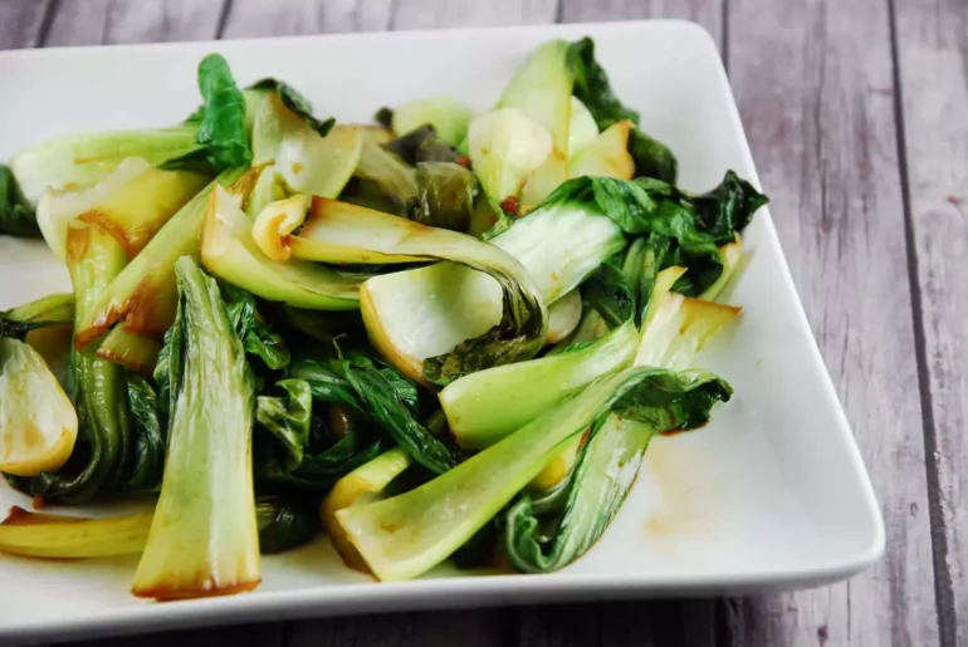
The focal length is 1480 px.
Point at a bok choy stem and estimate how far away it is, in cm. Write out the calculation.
Location: (203, 457)
Edges: (200, 596), (208, 277)
Size in pixels = sqrt((208 - 200)^2 + (596 - 277)^2) = 319 px
Actual size ≈ 7.9 cm
Distance from the camera = focal length * actual size / size in pixels = 1480 * 7.9 / 319 = 36.7 cm
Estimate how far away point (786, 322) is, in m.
0.412
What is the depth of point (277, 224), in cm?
40.2
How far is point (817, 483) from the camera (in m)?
0.378
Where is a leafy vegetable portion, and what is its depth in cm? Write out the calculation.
Location: (509, 470)
Edges: (358, 549), (702, 372)
Size in pixels = sqrt((702 - 358)^2 + (549 - 372)^2) = 387 px
Actual size ≈ 9.7 cm
Distance from the camera = focal length * actual size / size in pixels = 1480 * 9.7 / 387 = 37.1 cm
